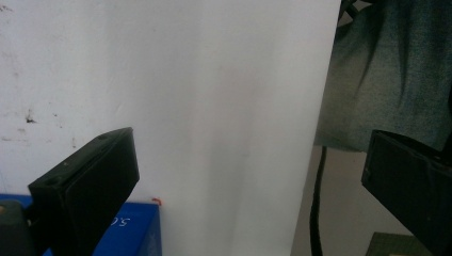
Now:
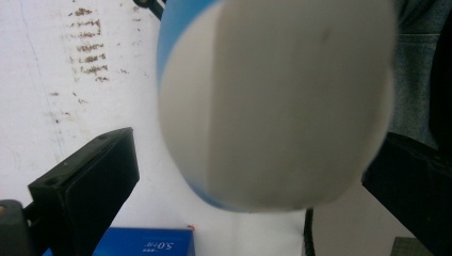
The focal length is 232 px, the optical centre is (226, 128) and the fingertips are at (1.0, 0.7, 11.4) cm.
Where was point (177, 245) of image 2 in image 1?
[134, 222]
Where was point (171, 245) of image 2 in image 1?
[126, 221]
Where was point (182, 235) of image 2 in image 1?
[143, 209]
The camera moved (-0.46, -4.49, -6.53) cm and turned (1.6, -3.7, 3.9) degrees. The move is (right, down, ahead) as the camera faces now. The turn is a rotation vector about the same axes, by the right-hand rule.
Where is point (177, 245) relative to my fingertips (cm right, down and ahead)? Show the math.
In image 1: (134, 222)
Lens distortion: small
Without the rotation = (134, 222) rotated by (-1.6, 3.7, -3.9) degrees = (157, 233)
Shift in x = 157 - 177 = -20 px
Pixels from centre = 157 - 226 = -69 px
Depth = (focal length · move right - pixels from centre · move ahead) / shift = (232 · (-0.46) - (-69) · (-6.53)) / (-20) = (-106.72 - 450.57) / (-20) = -557.29 / (-20) = 27.9 cm
Right of the camera = (x - centre x) · depth / focal length = (177 - 226) · 27.9 / 232 = -5.9 cm
Down from the camera = (y - centre y) · depth / focal length = (245 - 128) · 27.9 / 232 = 14.1 cm
Offset = (right, down, depth) - fingertips = (-5.9, 14.1, 27.9) - (1.0, 0.7, 11.4) = (-6.9, 13.4, 16.5) cm
Between the fingers? no
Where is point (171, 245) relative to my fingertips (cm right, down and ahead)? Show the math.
In image 1: (126, 221)
Lens distortion: small
Without the rotation = (126, 221) rotated by (-1.6, 3.7, -3.9) degrees = (149, 232)
Shift in x = 149 - 171 = -22 px
Pixels from centre = 149 - 226 = -77 px
Depth = (focal length · move right - pixels from centre · move ahead) / shift = (232 · (-0.46) - (-77) · (-6.53)) / (-22) = (-106.72 - 502.81) / (-22) = -609.53 / (-22) = 27.7 cm
Right of the camera = (x - centre x) · depth / focal length = (171 - 226) · 27.7 / 232 = -6.6 cm
Down from the camera = (y - centre y) · depth / focal length = (245 - 128) · 27.7 / 232 = 14.0 cm
Offset = (right, down, depth) - fingertips = (-6.6, 14.0, 27.7) - (1.0, 0.7, 11.4) = (-7.6, 13.3, 16.3) cm
Between the fingers? no
